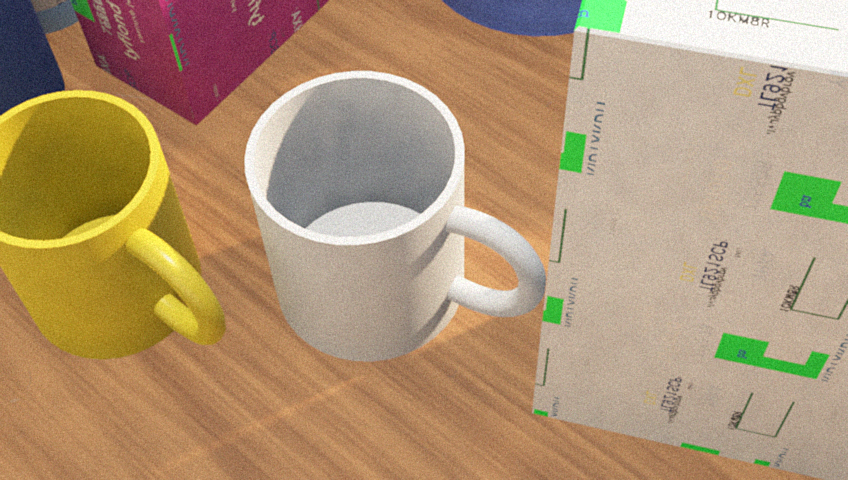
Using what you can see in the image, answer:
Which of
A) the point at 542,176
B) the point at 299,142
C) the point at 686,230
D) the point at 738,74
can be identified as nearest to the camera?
the point at 738,74

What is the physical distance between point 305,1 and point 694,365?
0.269m

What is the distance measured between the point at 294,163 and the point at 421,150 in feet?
0.162

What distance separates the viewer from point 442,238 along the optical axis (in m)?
0.408

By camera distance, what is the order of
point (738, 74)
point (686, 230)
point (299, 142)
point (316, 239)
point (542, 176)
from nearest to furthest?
point (738, 74) → point (686, 230) → point (316, 239) → point (299, 142) → point (542, 176)

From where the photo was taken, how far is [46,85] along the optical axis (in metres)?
0.512

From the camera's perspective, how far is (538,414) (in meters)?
0.437

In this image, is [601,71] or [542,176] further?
[542,176]

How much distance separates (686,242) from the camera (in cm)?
32.4

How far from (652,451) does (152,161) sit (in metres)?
0.210

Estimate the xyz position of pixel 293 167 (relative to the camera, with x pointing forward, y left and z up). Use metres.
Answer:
(0.449, 0.051, 0.028)

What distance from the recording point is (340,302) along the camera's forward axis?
0.417m

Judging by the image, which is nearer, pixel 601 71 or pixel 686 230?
pixel 601 71

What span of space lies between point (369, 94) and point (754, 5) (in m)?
0.190

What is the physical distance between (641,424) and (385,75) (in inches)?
6.23

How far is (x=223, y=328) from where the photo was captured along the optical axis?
41.7cm

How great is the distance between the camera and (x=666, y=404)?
40.4cm

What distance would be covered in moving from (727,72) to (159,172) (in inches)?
8.62

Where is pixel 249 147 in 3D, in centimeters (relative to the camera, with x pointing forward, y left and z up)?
(40.9, 6.2, 3.3)

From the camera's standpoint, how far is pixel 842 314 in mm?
332

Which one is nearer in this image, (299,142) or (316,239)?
(316,239)

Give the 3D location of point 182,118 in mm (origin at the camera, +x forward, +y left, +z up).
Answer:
(525, 110, 55)

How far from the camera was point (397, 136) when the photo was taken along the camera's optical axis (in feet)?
1.476
